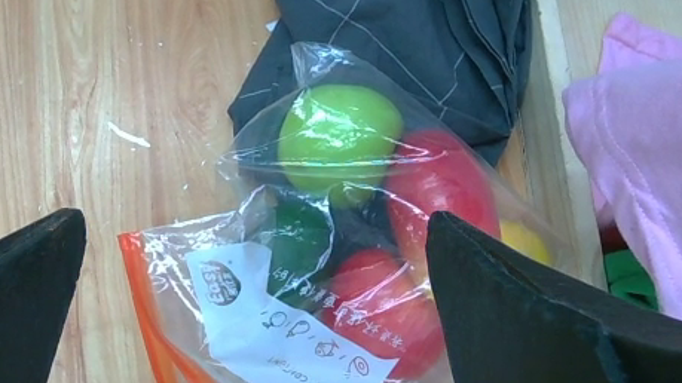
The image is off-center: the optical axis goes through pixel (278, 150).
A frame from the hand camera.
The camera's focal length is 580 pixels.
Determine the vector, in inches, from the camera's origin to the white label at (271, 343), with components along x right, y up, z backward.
[-0.1, -3.9, -11.8]

